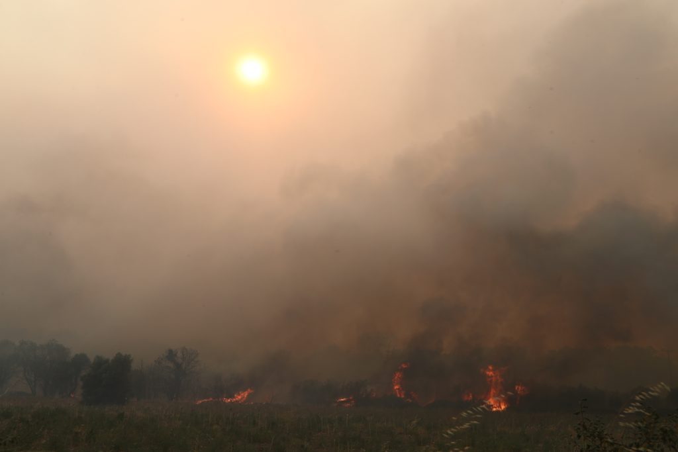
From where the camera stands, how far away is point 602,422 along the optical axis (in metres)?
11.7

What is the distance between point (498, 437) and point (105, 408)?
4872 cm

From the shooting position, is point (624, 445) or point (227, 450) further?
point (227, 450)

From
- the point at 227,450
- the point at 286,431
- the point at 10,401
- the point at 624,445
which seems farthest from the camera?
the point at 10,401

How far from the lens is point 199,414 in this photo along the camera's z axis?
162 ft

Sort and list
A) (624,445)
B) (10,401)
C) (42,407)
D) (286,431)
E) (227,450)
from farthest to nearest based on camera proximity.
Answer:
(10,401), (42,407), (286,431), (227,450), (624,445)

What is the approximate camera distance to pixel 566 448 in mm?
36281

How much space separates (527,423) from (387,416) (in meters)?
19.0

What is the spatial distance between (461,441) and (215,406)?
170 ft

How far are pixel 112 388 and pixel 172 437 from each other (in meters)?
47.6

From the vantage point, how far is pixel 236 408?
2753 inches

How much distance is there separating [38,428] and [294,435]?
2001cm

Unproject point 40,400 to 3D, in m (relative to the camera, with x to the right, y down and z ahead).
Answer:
(-51.64, 30.15, 77.69)

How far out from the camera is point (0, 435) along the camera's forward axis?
20.1 m

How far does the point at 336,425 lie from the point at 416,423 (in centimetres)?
992

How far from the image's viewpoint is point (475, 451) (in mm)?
33781

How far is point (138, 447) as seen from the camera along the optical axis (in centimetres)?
3156

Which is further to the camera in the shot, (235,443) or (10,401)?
(10,401)

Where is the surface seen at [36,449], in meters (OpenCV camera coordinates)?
(-20.25, 14.92, 30.00)

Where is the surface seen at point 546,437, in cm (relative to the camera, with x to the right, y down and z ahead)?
(1980, 2021, 4281)

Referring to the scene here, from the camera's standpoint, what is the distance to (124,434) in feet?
113

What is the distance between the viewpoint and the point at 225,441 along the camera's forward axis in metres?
35.1
